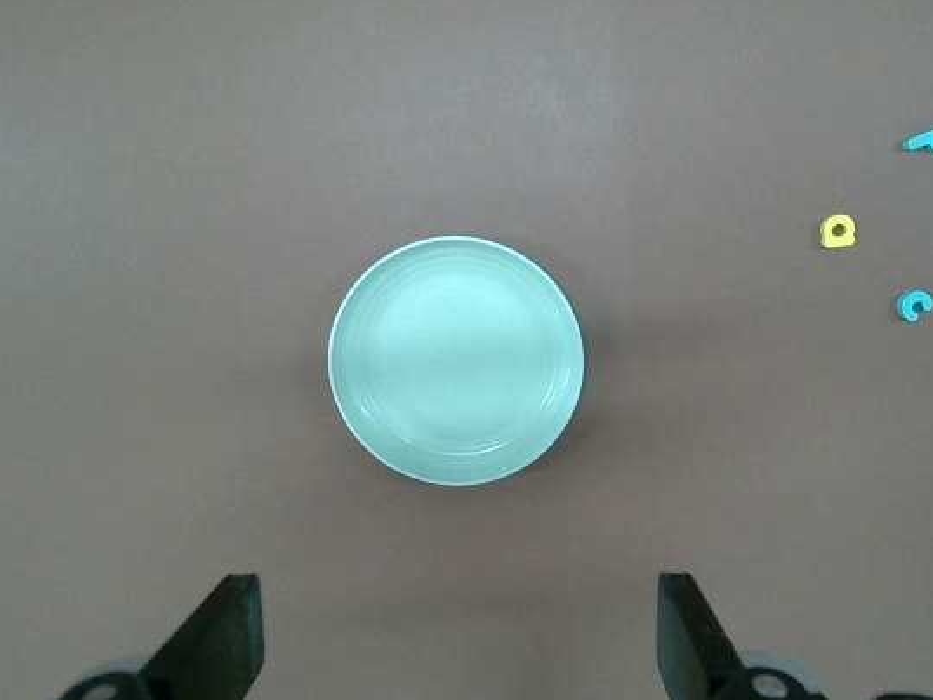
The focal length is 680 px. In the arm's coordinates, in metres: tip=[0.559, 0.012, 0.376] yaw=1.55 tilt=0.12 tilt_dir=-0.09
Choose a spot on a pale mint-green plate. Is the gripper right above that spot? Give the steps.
Pale mint-green plate: pixel (454, 343)
Where the gripper would land: (494, 313)
Error right in the image ~ -0.033 m
Error up in the image ~ -0.023 m
Image right, in the arm's axes = (cos(yaw), sin(yaw)) = (cos(1.55), sin(1.55)) = (0.021, 1.000)
Image up, in the arm's axes = (-sin(yaw), cos(yaw)) = (-1.000, 0.021)
Move = error right * image right + error up * image up = -0.033 * (0.021, 1.000) + (-0.023) * (-1.000, 0.021) = (0.022, -0.033) m
Target = tip + move = (0.559, 0.012) + (0.022, -0.033) = (0.581, -0.021) m
Distance to move = sqrt(0.022**2 + (-0.033)**2) = 0.040 m
Lined up (within 0.02 m)? 0.040 >= 0.02, so no
